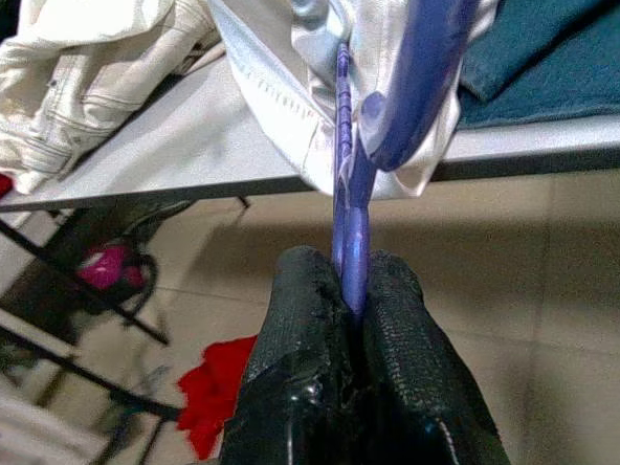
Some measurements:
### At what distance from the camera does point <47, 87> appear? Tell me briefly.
Along the camera's viewing axis, point <47, 87> is 571 millimetres out.

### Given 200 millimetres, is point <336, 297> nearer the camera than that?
yes

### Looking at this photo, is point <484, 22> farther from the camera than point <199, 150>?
no

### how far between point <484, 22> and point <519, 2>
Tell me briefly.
The Euclidean distance from point <484, 22> to point <519, 2> measures 23 millimetres.

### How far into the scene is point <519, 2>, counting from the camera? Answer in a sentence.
As far as I can tell, point <519, 2> is 247 millimetres from the camera.

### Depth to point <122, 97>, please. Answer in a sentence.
Seen from the camera, point <122, 97> lies at a depth of 551 millimetres.

